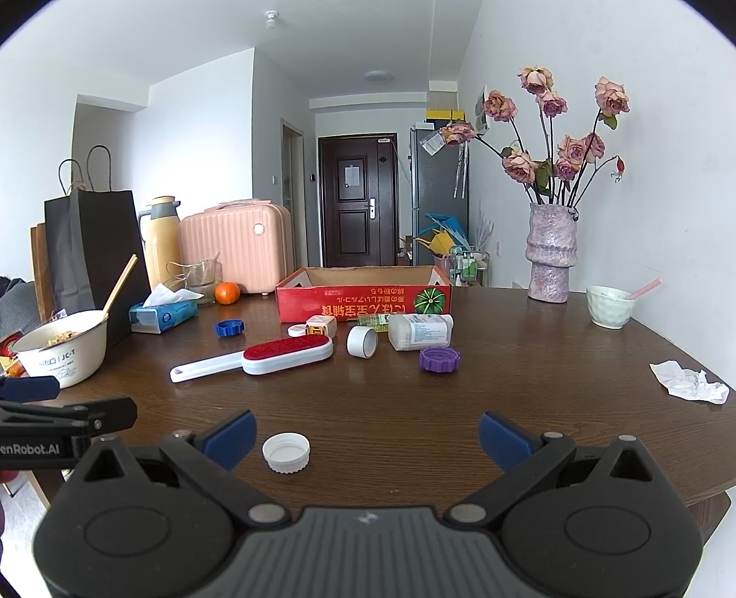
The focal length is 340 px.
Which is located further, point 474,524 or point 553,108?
point 553,108

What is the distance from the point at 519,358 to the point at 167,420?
0.48 metres

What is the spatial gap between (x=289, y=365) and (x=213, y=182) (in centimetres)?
310.2

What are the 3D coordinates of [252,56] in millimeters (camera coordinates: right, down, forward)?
(-1115, -2628, 2324)

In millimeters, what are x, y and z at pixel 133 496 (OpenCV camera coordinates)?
(-48, 33, 51)

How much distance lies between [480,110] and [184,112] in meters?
2.81

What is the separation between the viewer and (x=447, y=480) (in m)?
0.26

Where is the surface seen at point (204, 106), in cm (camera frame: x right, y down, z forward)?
(-162.1, -222.8, 253.0)

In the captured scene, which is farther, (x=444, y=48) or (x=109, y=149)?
(x=109, y=149)

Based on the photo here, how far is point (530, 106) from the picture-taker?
47.36 inches

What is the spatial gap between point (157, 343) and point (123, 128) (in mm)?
3961

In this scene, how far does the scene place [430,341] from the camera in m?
0.50

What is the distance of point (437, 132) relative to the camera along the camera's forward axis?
9.408ft

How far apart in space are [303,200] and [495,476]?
443.0cm

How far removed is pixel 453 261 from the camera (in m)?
2.38

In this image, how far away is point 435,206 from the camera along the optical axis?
3.15 metres

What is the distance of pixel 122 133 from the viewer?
2.65 m

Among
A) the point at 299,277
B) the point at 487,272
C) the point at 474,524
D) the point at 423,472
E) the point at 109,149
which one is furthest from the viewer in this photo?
the point at 109,149

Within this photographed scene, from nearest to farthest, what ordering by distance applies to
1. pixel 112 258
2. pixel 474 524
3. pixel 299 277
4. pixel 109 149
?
pixel 474 524 → pixel 112 258 → pixel 299 277 → pixel 109 149

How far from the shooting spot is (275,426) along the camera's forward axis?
13.29 inches

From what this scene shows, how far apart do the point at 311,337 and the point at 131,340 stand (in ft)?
1.35

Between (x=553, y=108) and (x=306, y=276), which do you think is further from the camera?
(x=306, y=276)

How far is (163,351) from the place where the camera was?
529 millimetres
